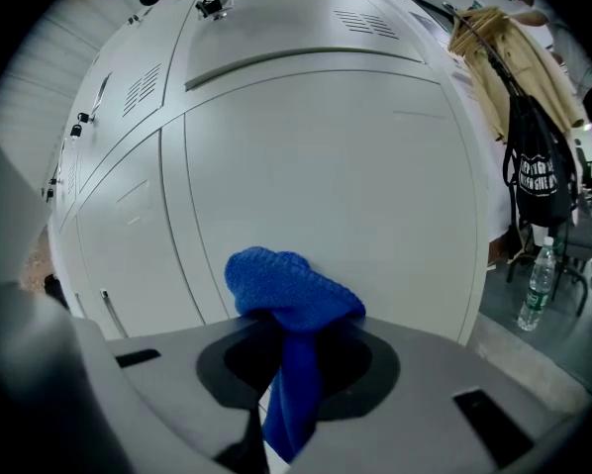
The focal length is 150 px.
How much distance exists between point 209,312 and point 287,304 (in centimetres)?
9.1

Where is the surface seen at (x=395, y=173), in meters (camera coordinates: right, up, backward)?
(0.075, 0.048, -0.096)

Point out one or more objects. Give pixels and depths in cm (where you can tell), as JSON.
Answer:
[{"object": "water bottle", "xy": [536, 285]}, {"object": "pale grey locker door", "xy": [328, 167], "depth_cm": 9.8}, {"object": "blue cloth", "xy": [290, 285], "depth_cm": 8.0}, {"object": "hanging black bag", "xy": [538, 177]}]

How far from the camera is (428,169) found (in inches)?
3.68

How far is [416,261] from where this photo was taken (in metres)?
0.105

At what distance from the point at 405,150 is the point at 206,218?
0.164 meters

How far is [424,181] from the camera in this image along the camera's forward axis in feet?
0.312

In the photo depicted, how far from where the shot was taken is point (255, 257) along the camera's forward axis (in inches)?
3.58

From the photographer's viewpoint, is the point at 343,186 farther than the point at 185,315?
No

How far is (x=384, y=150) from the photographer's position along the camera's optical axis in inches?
3.69

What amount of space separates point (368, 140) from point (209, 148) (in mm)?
121

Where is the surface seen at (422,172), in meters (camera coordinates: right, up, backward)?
(0.102, 0.053, -0.094)

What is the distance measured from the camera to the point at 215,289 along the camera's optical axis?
11.5 cm

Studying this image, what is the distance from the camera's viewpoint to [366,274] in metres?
0.108

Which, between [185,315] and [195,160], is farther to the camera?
[185,315]

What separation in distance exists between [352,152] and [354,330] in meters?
0.113

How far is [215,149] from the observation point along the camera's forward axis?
0.098 m
